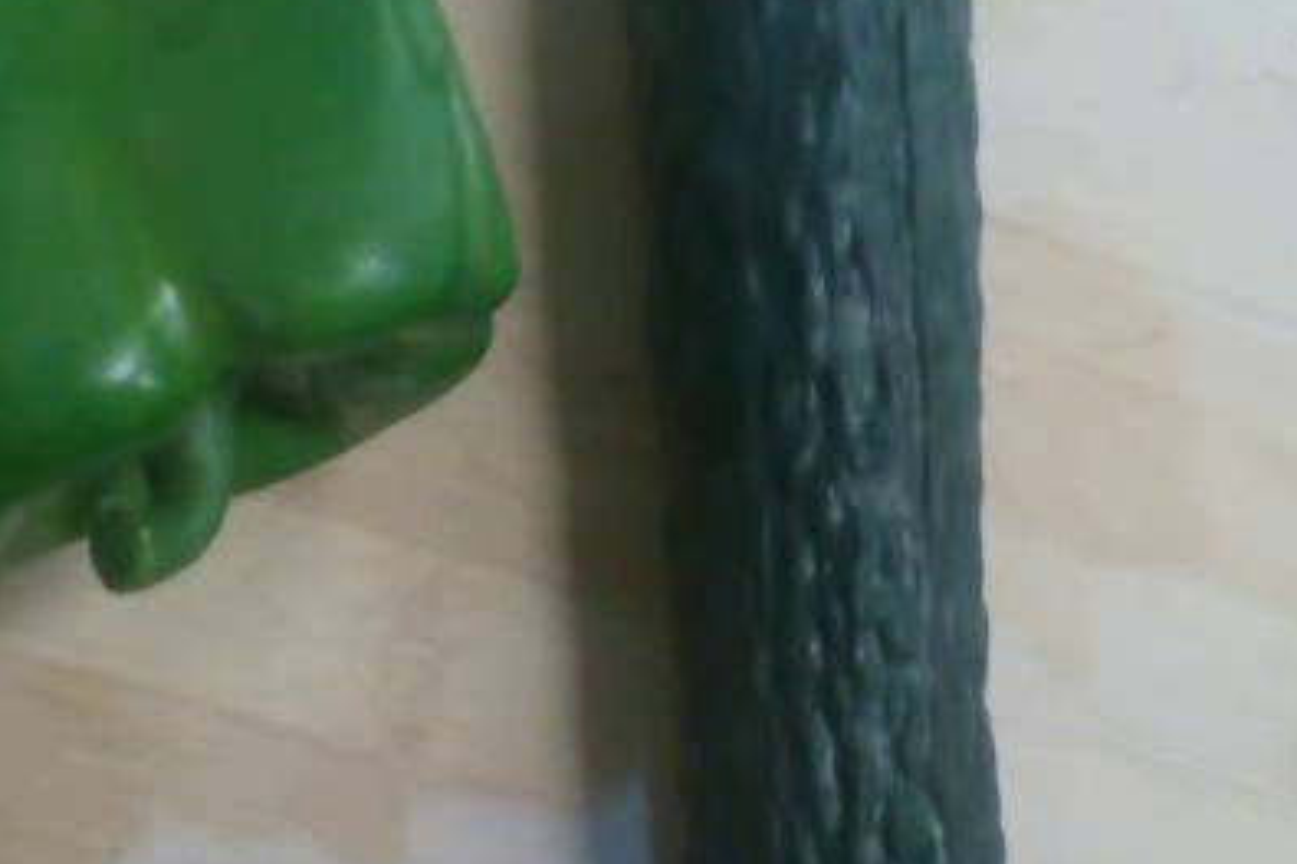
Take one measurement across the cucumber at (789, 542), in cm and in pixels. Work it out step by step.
True span ≈ 3.4 cm
Endpoints: (672, 550), (981, 530)
Apparent span = √((981 - 672)² + (550 - 530)²) = 310 px
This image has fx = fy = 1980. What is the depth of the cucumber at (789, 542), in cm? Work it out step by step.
Distance from the camera = focal length · true span / apparent span = 1980 · 3.4 / 310 = 21.7 cm
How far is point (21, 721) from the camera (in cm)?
21.9
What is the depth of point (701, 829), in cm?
22.6
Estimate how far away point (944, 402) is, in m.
0.219
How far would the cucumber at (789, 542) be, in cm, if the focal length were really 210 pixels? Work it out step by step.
Distance from the camera = focal length · true span / apparent span = 210 · 3.4 / 310 = 2.3 cm
